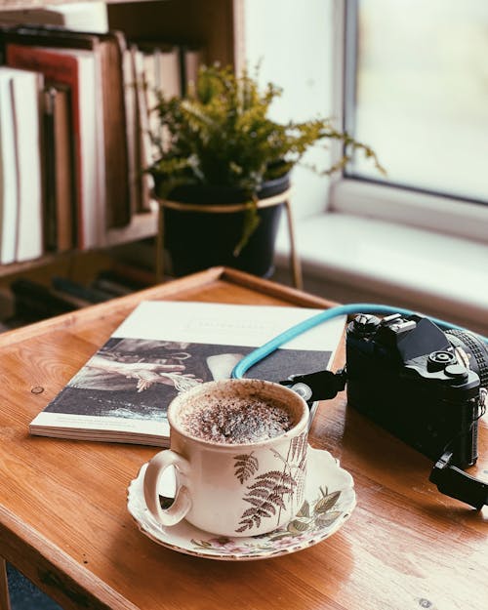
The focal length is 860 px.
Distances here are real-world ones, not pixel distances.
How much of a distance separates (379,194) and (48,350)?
103 centimetres

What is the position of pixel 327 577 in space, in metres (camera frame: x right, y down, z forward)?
(0.06, 0.19, 0.62)

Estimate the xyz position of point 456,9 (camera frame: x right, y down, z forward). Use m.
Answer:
(0.40, -0.55, 1.62)

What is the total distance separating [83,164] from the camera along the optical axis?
145 cm

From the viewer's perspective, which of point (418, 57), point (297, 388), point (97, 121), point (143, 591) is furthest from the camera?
point (418, 57)

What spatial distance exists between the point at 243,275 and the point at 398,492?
1.74 feet

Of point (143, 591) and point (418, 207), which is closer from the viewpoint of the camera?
point (143, 591)

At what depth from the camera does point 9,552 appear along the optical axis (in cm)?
68

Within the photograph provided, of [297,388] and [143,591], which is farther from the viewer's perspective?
[297,388]

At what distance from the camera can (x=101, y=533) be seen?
0.66 m

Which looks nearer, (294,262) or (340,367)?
(340,367)

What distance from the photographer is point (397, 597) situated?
1.95ft

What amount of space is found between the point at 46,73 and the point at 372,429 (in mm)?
909

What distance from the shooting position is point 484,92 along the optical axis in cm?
163

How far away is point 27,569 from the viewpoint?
661mm

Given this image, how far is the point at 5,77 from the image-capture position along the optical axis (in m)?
1.32

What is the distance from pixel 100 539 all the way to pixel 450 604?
0.26 metres

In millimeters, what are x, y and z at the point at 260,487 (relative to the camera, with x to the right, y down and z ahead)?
(12, 131, 619)

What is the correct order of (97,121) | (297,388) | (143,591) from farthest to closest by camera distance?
(97,121)
(297,388)
(143,591)

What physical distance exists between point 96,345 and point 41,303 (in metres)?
0.73

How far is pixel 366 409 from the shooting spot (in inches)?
32.4

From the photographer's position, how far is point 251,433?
25.0 inches

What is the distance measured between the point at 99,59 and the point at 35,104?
138mm
